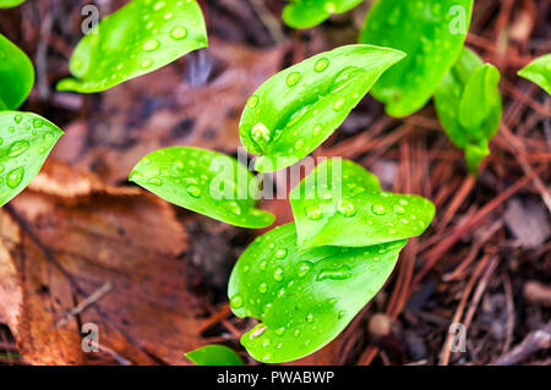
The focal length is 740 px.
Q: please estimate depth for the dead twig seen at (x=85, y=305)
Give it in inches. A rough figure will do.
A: 8 inches
